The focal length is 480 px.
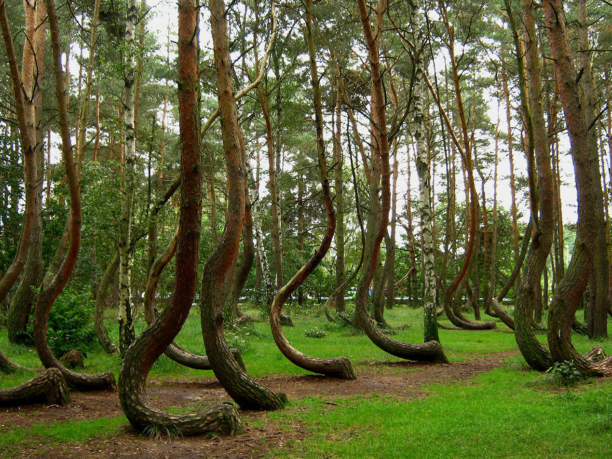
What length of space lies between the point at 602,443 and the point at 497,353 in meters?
6.96

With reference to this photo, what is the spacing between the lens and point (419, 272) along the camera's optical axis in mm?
31449

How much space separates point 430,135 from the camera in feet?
48.4

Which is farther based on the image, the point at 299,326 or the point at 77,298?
the point at 299,326

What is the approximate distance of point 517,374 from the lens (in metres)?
7.51

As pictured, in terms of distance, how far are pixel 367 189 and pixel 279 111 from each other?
3.88 m

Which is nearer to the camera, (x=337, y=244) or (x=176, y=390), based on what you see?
(x=176, y=390)

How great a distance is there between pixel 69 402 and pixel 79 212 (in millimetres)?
2518

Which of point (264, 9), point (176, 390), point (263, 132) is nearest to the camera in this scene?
point (176, 390)

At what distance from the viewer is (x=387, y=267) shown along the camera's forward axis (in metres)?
15.6

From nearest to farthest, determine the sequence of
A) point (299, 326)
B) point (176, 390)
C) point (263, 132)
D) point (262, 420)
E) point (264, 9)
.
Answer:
point (262, 420) → point (176, 390) → point (264, 9) → point (299, 326) → point (263, 132)

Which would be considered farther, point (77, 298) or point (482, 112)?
point (482, 112)

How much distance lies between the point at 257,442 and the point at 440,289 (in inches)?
719

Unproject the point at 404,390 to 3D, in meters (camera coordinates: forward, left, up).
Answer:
(7.40, -1.52, -2.48)

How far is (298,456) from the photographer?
14.7ft

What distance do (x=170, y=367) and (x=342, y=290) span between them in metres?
8.07

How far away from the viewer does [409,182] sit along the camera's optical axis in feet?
84.5

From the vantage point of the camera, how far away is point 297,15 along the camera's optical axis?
45.1 ft

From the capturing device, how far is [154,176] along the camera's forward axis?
8891 millimetres

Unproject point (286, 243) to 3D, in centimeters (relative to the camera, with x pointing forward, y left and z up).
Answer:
(2288, 92, -65)

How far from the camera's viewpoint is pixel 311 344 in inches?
475

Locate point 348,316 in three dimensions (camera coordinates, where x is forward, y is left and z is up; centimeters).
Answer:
(1596, -142, -287)

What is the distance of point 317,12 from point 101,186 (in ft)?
29.3
